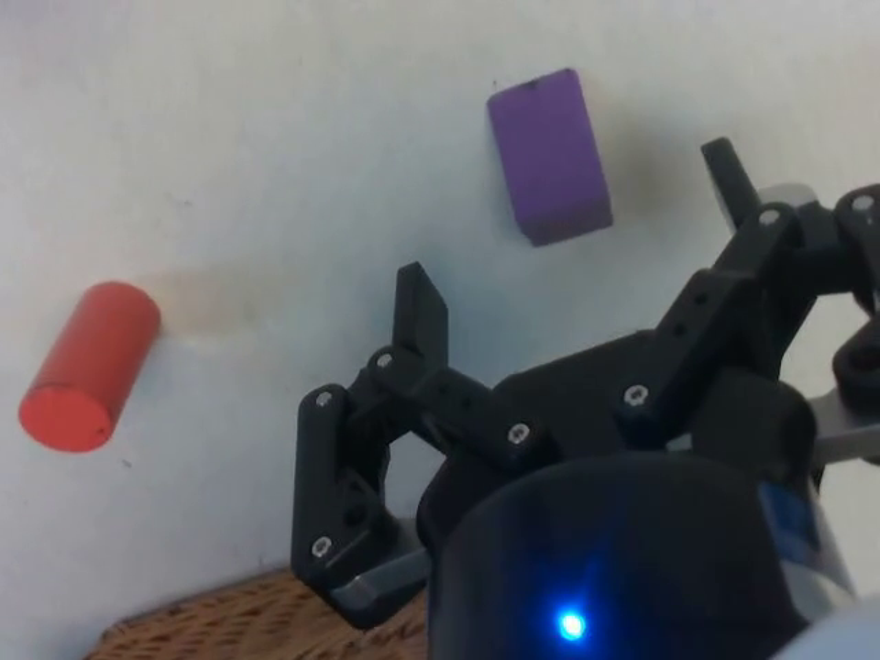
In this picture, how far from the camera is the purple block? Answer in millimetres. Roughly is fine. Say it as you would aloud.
Two hundred fifty-four millimetres.
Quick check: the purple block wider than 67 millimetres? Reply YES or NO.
NO.
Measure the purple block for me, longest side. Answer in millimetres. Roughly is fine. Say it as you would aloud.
Fifty-three millimetres.
